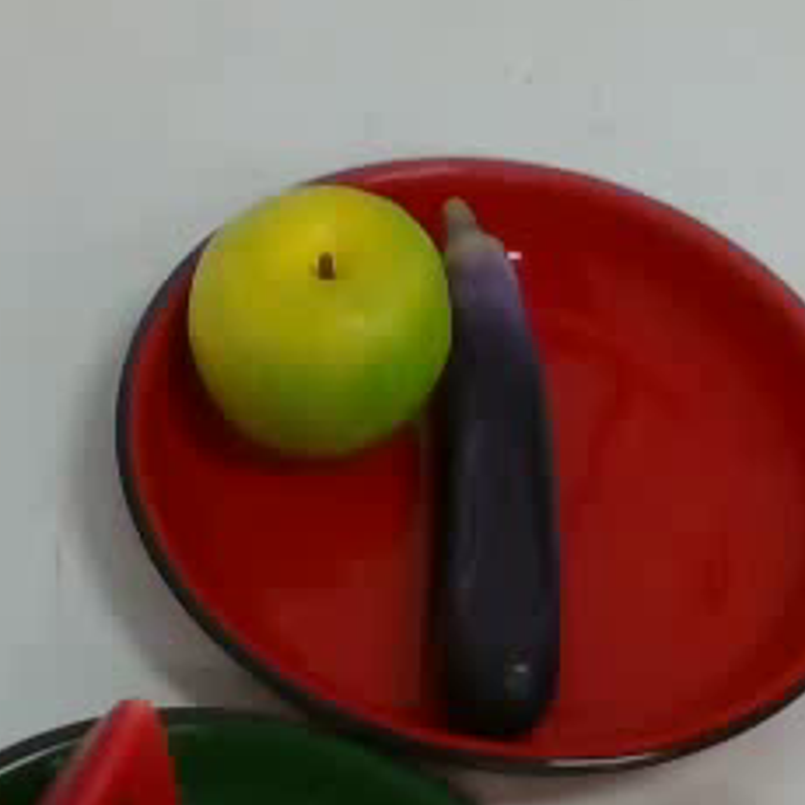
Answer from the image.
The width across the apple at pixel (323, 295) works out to 8.0 centimeters.
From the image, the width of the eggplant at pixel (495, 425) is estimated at 3.3 centimeters.
